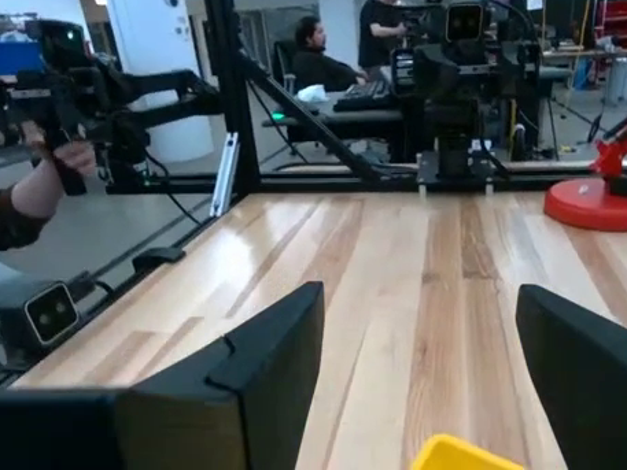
Should the hand be moved left or right to match up with the yellow basket seen at (439, 451)?
right
How far forward, along the gripper's axis, is the yellow basket seen at (439, 451) from the tips of the jaws?
0.075 m
